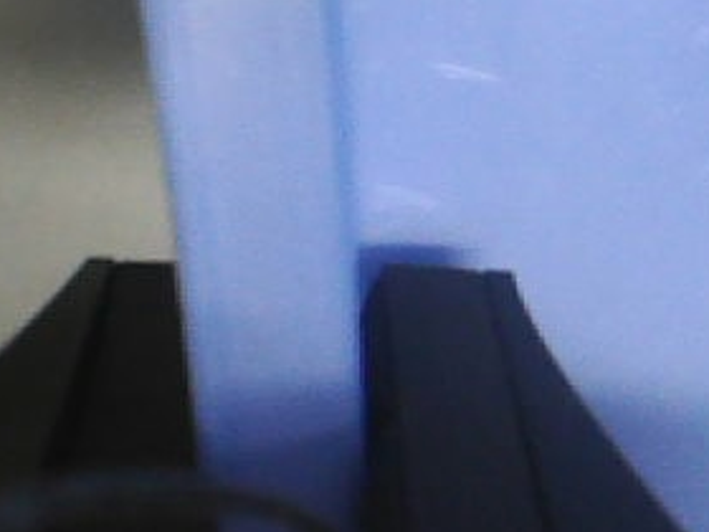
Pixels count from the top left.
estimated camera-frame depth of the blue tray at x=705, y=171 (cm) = 13.6
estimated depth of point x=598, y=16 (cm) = 12.6
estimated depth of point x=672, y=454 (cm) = 15.7
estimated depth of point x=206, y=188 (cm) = 8.7
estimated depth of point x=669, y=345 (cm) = 14.6
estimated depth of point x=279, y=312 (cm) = 9.3
